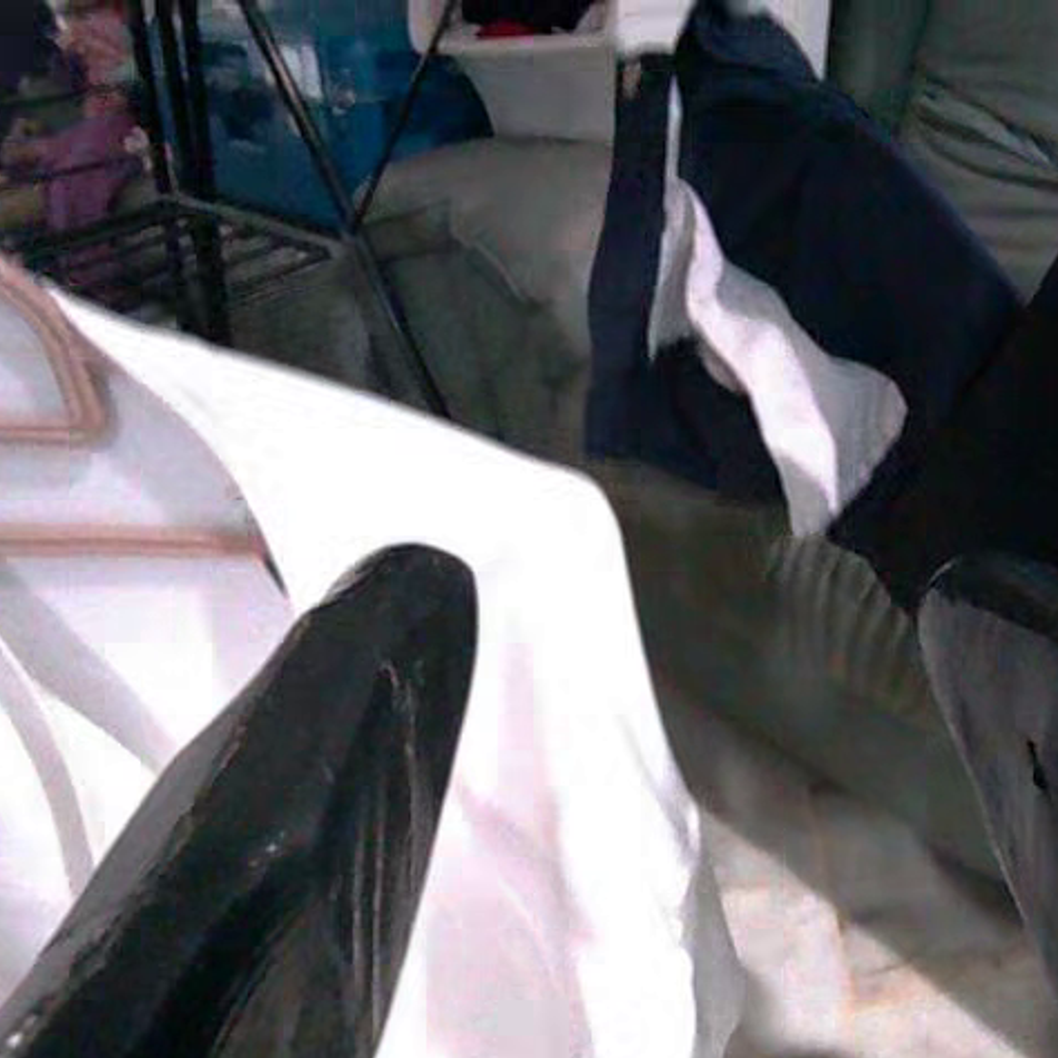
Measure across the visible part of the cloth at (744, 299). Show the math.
Physical span ≈ 21.5 cm
Opposite edges: (615, 167), (906, 465)
Apparent span = √((906 - 615)² + (465 - 167)²) = 417 px
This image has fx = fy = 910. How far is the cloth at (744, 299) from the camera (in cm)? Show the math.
Depth = focal length × physical span / apparent span = 910 × 21.5 / 417 = 46.9 cm
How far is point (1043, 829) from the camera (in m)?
0.077
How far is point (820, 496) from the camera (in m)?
0.469
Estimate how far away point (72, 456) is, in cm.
24.6
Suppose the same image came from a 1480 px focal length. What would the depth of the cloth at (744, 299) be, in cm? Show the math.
Depth = focal length × physical span / apparent span = 1480 × 21.5 / 417 = 76.3 cm
